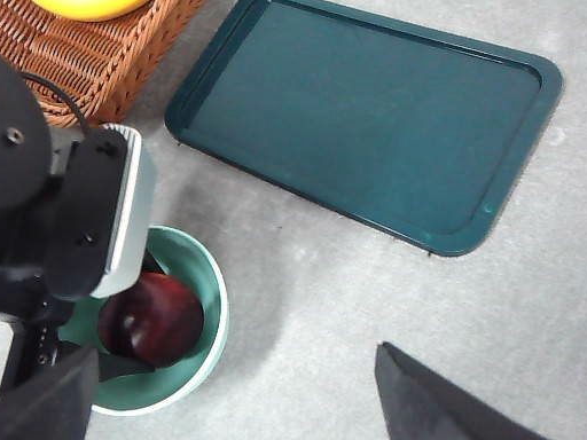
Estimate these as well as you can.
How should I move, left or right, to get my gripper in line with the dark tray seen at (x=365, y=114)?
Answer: right
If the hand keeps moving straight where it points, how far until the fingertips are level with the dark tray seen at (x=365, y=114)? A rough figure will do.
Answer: 11 inches
